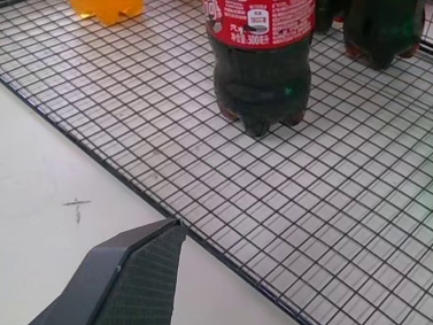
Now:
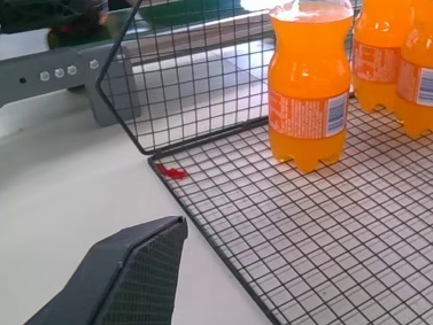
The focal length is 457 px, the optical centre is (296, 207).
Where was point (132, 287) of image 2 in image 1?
on the gripper
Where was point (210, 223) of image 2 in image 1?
[10, 73]
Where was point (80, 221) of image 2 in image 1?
out of view
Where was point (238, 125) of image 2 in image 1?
out of view
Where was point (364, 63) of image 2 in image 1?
out of view
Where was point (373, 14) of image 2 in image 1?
out of view
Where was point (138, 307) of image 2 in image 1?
on the gripper
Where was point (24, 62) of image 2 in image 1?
out of view
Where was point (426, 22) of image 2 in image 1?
out of view
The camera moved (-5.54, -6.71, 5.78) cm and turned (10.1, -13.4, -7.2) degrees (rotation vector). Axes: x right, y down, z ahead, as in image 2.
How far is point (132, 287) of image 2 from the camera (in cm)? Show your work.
Same point in image 1: it moves with the camera, so can't triangulate
Estimated depth ~ 7.3 cm
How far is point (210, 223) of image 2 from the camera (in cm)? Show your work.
Same point in image 1: (10, 73)
Lens distortion: too large to triangulate
Estimated depth ~ 32.4 cm
